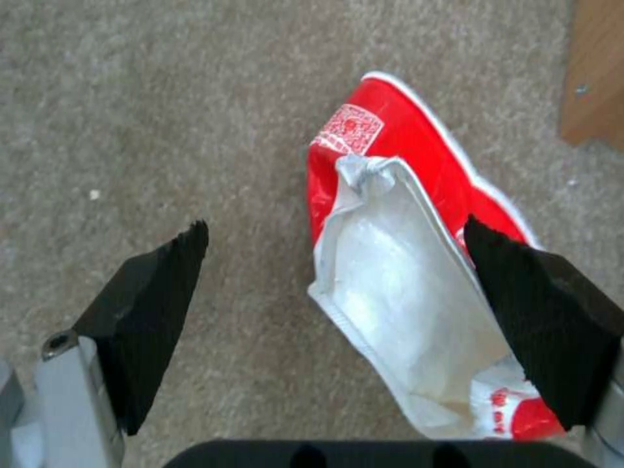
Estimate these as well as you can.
Q: Which has the lower depth value, the surface at (6, 42) or the surface at (556, 367)?
A: the surface at (556, 367)
Q: Measured from the camera, is the surface at (308, 74) farther than the surface at (275, 346)?
A: yes
Q: What distance separates the surface at (218, 133) from the camera?
A: 18.1 cm
Q: please estimate depth for the surface at (240, 193)
A: 17.6 cm
